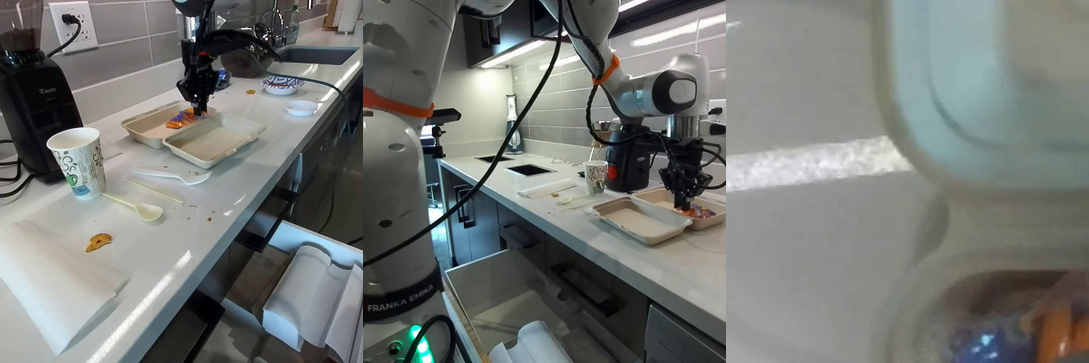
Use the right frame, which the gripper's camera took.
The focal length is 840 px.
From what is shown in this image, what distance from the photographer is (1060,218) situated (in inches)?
6.50

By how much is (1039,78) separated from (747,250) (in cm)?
8.8

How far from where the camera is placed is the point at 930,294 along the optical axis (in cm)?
17.6

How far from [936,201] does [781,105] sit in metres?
0.043

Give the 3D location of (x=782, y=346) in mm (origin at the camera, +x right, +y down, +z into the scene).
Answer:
(-33, 44, 230)

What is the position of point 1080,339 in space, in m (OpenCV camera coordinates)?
(0.041, 0.038, 0.195)

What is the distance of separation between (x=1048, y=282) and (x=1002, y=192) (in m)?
0.038

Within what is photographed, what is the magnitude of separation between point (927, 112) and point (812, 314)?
8.2 cm

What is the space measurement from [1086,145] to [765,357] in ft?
0.362

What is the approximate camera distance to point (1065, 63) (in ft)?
0.623

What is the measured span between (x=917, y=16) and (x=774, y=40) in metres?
0.054

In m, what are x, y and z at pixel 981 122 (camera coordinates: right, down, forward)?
(0.016, -0.012, 0.176)

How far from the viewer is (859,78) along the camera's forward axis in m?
0.205

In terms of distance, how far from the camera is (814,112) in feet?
0.688

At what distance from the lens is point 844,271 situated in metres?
0.221

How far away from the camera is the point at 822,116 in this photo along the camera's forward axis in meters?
0.210

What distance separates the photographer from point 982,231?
6.64 inches

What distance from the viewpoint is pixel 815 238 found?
0.719ft
